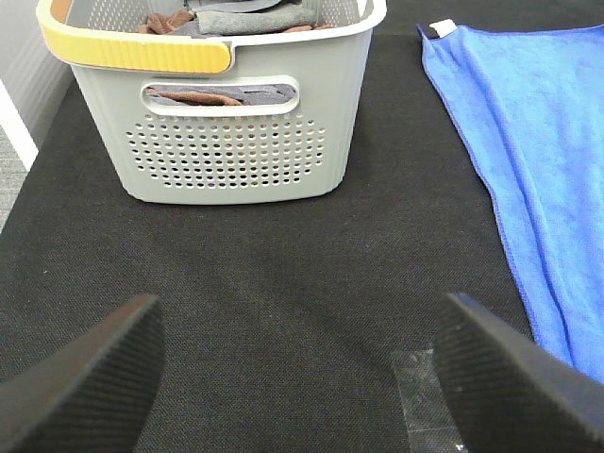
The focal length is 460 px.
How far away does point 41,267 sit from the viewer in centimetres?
42.3

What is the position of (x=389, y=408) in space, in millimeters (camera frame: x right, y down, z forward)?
(66, 149, 347)

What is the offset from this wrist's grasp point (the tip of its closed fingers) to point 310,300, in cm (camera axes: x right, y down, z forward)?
(0.9, 5.1, 28.4)

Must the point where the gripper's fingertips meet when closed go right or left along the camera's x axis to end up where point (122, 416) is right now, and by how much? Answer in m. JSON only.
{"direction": "left", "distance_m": 0.036}

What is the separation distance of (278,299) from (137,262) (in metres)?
0.136

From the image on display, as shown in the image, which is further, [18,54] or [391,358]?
[18,54]

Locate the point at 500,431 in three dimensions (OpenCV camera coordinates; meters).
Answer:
(0.038, 0.043, 0.089)

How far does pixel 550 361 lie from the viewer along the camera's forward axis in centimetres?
8.6

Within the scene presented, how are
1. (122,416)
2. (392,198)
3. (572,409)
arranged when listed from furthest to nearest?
(392,198) → (122,416) → (572,409)

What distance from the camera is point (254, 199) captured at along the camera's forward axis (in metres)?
0.466

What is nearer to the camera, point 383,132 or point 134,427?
point 134,427

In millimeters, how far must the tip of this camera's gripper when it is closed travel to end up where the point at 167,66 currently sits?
263

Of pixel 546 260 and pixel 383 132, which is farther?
pixel 383 132

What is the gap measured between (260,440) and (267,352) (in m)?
0.064

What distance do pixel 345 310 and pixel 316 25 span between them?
0.386 meters

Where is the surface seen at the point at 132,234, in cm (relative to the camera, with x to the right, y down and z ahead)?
(-16.1, 2.7, 44.9)

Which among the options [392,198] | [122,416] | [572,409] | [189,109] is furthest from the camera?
[392,198]

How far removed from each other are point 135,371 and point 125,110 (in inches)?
12.29

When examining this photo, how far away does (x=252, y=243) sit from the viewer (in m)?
0.444

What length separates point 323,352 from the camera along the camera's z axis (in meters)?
0.374

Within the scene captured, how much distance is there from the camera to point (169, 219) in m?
0.462

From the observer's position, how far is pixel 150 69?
13.06 inches

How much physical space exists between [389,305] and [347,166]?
174 millimetres

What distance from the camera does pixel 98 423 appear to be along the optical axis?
8.4cm

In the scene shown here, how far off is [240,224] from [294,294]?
9.7 centimetres

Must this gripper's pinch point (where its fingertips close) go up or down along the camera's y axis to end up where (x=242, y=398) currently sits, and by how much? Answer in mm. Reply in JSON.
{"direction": "down", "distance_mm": 112}

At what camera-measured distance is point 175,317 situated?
39.2 cm
